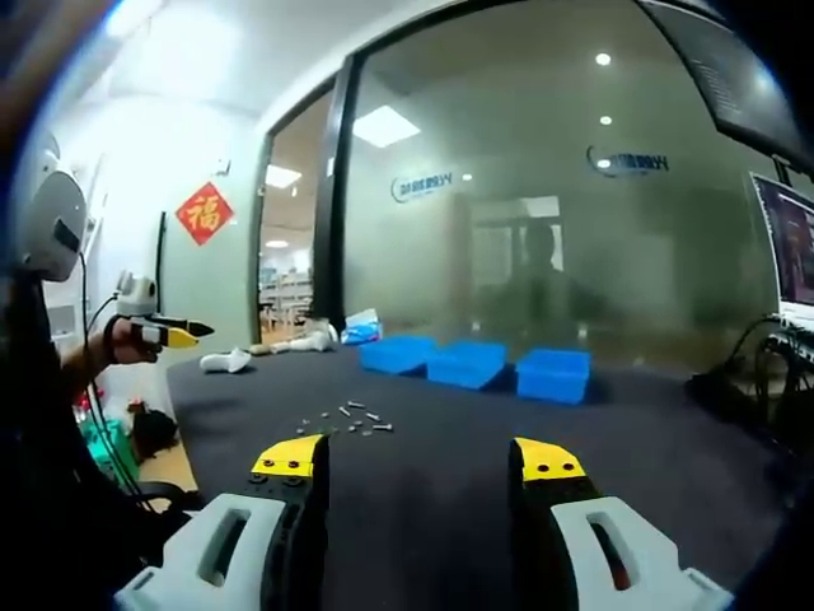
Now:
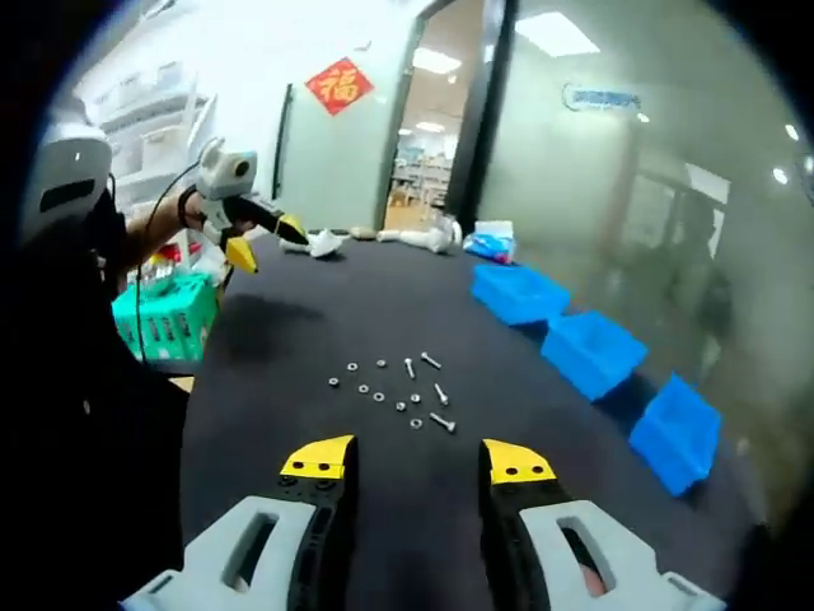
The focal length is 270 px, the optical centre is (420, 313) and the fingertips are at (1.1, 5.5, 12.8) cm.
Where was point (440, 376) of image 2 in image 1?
[367, 410]
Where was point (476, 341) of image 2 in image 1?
[380, 388]
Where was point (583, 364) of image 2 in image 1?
[463, 371]
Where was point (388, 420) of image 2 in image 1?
[347, 438]
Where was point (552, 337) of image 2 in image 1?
[433, 368]
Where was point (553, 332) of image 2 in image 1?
[433, 365]
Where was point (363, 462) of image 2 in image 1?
[332, 464]
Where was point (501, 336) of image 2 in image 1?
[396, 383]
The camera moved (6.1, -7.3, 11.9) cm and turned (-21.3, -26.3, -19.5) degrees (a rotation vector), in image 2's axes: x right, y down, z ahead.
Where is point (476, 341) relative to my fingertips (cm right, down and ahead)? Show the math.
In image 1: (380, 388)
Lens distortion: small
Without the rotation = (380, 388) rotated by (21.3, 26.3, 19.5) degrees = (500, 291)
Shift in y = 291 - 341 = -50 px
Pixels from centre = 291 - 313 = -22 px
Depth = (focal length × move down - pixels from centre × move ahead) / shift = (270 × (-7.3) - (-22) × 11.9) / (-50) = (-1971 - (-261.8)) / (-50) = -1709.2 / (-50) = 34.2 cm
Right of the camera = (x - centre x) × depth / focal length = (476 - 420) × 34.2 / 270 = 7.1 cm
Down from the camera = (y - centre y) × depth / focal length = (341 - 313) × 34.2 / 270 = 3.5 cm
From the fingertips = (right, down, depth) - fingertips = (7.1, 3.5, 34.2) - (1.1, 5.5, 12.8) = (6.0, -2.0, 21.4) cm
If I closed now, would that point be between the fingertips? no
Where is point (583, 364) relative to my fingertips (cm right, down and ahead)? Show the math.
In image 1: (463, 371)
Lens distortion: too large to triangulate
Depth ≈ 28.5 cm
Right of the camera ≈ 20.0 cm
Down from the camera ≈ 6.2 cm
From the fingertips = (right, down, depth) - fingertips = (20.0, 6.2, 28.5) - (1.1, 5.5, 12.8) = (18.9, 0.7, 15.7) cm
If I closed now, would that point be between the fingertips? no
